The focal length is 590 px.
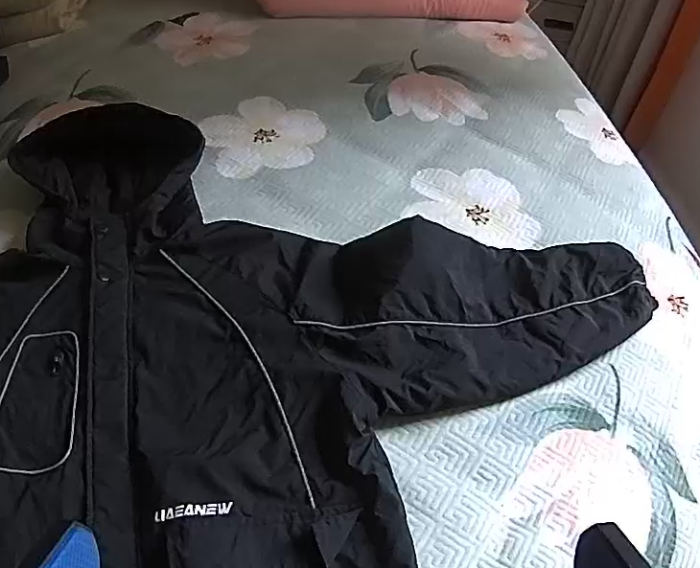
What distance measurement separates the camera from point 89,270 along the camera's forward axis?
2.174ft

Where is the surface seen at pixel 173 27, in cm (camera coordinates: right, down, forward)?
(-37.8, -57.3, 116.5)

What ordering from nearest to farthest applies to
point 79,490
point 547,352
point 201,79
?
point 79,490, point 547,352, point 201,79

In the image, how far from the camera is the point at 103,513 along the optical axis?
494 millimetres

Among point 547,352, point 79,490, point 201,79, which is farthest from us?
point 201,79

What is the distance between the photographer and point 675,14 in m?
1.290

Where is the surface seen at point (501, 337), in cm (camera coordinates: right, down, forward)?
(17.3, 5.9, 65.2)

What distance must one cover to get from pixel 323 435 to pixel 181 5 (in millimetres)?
1119

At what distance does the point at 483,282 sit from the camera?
0.693 metres

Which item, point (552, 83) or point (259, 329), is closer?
point (259, 329)

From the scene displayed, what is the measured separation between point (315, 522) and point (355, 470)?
0.062 metres

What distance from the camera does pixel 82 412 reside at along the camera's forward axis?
21.81 inches

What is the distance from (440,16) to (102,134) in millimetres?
810

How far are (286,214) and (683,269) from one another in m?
0.612

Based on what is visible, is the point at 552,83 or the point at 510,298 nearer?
the point at 510,298

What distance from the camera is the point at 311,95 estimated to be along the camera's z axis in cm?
103.0

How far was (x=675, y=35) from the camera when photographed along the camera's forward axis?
132.5 cm

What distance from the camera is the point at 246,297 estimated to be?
0.661 meters

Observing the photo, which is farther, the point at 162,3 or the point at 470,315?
the point at 162,3

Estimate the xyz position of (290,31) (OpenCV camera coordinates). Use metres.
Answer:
(-0.125, -0.550, 1.186)

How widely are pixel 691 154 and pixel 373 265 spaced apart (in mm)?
1270

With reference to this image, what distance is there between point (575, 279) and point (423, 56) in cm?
66.7

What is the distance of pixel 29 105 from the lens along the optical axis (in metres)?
0.951
